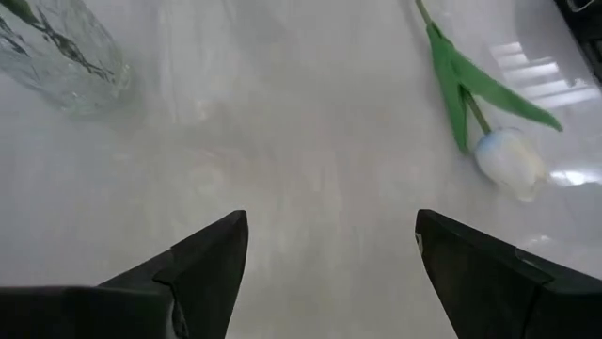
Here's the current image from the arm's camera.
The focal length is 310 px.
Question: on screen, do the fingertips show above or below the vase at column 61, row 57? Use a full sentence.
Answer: In the photo, the fingertips are below the vase at column 61, row 57.

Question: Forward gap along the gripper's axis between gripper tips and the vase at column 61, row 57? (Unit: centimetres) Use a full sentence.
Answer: Projected onto the approach axis, the distance from the fingertips to the vase at column 61, row 57 comes to 10.4 centimetres.

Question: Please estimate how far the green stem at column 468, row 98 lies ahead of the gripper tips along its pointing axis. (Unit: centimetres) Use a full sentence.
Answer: Moving straight along its axis, the tool tip reaches the level of the green stem at column 468, row 98 after 14.6 centimetres.

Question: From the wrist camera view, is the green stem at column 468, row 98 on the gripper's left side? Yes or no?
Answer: No.

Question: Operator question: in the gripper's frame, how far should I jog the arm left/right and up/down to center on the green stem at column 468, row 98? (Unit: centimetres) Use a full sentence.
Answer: The alignment correction needed for the green stem at column 468, row 98 in gripper coordinates is 11.9 centimetres to the right and 2.9 centimetres up.

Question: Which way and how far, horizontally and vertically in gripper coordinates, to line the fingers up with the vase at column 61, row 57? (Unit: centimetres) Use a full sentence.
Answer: The alignment correction needed for the vase at column 61, row 57 in the tool frame is 16.2 centimetres to the left and 5.9 centimetres up.

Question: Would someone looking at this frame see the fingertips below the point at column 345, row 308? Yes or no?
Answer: No.

